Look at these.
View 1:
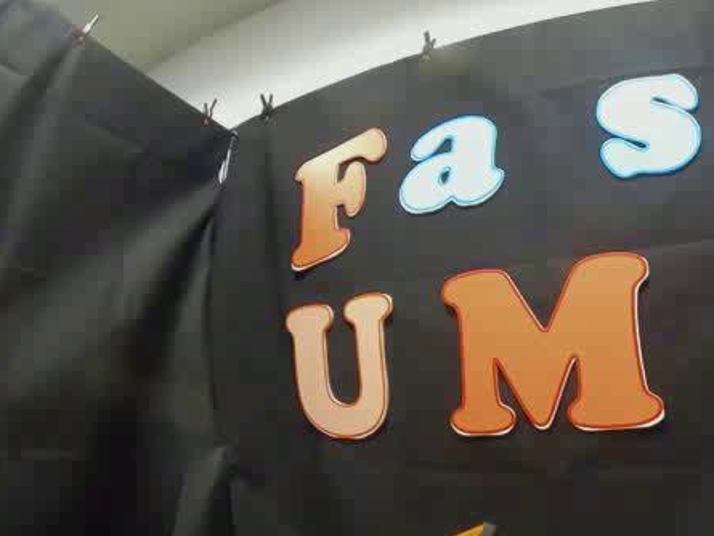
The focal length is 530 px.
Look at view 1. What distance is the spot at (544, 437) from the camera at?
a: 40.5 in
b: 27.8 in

b

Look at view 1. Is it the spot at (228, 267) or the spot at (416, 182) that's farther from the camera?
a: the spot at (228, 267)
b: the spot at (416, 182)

a

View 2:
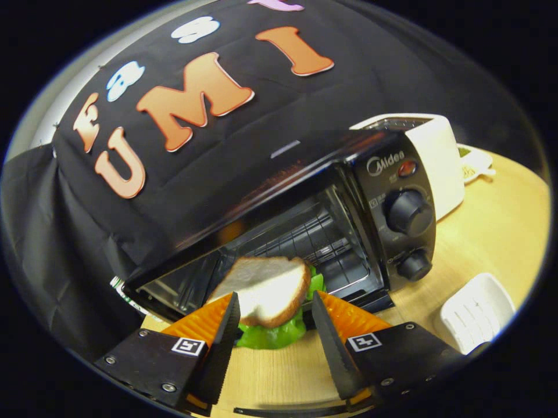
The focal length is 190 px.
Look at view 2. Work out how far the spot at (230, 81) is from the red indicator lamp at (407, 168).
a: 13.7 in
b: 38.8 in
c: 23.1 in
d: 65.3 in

c

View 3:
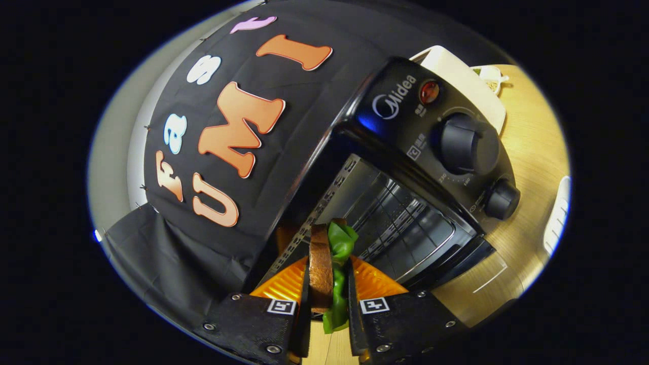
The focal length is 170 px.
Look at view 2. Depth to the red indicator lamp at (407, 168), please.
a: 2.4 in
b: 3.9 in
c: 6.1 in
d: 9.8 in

b

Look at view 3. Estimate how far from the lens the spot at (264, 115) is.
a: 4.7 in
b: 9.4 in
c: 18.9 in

c

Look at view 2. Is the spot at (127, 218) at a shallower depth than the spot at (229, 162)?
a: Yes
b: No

b

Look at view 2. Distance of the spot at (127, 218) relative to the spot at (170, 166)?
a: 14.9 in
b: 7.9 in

a

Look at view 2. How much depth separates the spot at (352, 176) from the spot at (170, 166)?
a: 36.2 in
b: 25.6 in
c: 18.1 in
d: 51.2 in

c

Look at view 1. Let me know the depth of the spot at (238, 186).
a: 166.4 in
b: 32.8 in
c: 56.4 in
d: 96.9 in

c

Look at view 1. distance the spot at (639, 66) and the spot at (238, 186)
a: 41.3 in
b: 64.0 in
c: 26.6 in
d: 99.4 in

a

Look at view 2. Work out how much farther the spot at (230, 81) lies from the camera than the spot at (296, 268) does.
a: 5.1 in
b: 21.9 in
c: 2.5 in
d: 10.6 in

d

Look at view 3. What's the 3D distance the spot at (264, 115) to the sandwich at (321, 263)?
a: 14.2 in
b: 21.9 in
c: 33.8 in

b

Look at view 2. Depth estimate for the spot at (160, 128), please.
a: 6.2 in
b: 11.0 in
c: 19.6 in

c

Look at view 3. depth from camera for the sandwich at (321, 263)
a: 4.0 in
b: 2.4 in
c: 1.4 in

a

